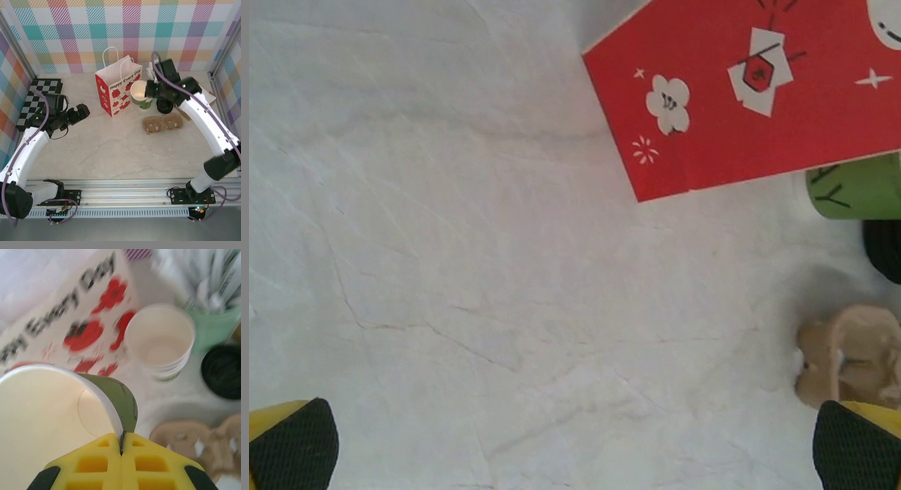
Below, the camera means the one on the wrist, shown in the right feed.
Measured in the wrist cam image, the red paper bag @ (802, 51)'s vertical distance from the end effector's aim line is 5cm up.
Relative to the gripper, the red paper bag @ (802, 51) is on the right.
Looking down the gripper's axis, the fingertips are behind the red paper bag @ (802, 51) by 15cm.
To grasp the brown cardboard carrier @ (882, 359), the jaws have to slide right.
